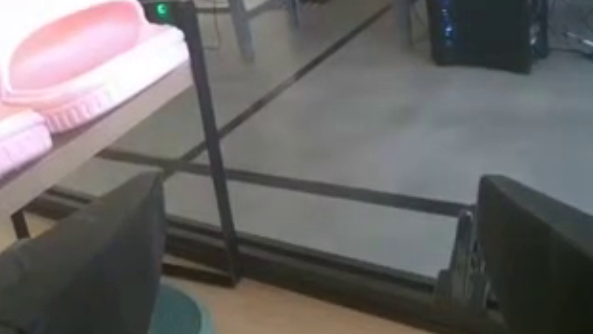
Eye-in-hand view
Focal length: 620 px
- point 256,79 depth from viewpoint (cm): 338
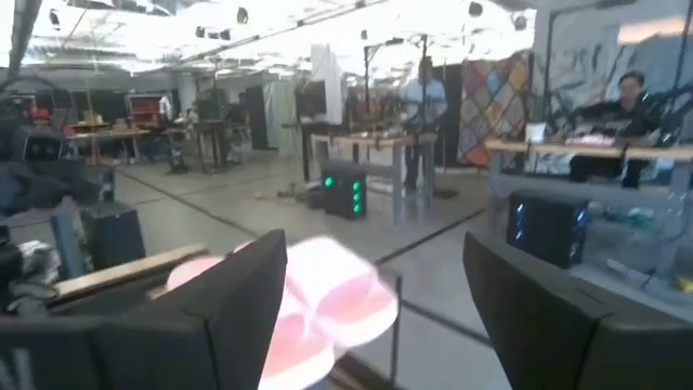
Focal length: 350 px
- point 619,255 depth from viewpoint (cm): 267
